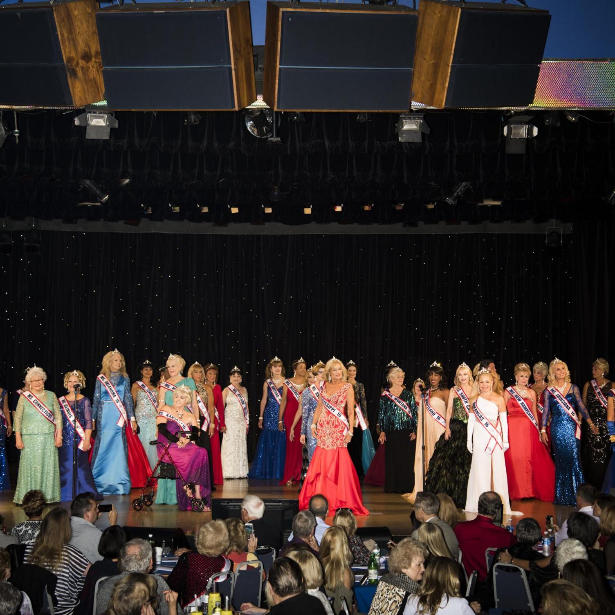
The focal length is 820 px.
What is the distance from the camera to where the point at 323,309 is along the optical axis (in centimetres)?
1405

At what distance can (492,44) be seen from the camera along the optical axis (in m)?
5.46

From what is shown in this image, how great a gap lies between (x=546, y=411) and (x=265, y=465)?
4051mm

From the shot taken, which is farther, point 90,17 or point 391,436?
point 391,436

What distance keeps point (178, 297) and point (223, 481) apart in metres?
4.17

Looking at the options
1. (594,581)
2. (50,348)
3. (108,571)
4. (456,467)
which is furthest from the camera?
(50,348)

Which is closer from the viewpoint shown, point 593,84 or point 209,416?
point 593,84

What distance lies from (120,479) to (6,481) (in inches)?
68.0

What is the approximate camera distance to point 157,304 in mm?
13945

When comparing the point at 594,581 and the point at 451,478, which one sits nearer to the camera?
the point at 594,581

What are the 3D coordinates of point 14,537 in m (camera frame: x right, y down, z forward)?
(-1.77, 1.39, 4.94)

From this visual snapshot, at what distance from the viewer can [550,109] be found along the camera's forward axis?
736 centimetres

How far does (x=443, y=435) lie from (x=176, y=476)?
116 inches

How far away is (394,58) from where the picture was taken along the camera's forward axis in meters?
5.47

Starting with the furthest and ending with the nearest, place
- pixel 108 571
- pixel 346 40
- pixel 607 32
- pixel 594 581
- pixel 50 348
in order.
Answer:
1. pixel 50 348
2. pixel 607 32
3. pixel 346 40
4. pixel 108 571
5. pixel 594 581

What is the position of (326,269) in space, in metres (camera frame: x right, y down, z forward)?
(0.32, -0.66, 14.03)

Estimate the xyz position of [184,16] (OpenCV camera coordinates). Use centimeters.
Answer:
(-78, -184, 517)

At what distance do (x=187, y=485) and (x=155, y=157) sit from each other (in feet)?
11.3

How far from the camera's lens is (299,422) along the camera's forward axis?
1090 centimetres

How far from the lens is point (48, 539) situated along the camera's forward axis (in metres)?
4.52

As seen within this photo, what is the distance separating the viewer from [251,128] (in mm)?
7805

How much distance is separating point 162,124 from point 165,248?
6277 mm

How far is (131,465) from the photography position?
10.1m
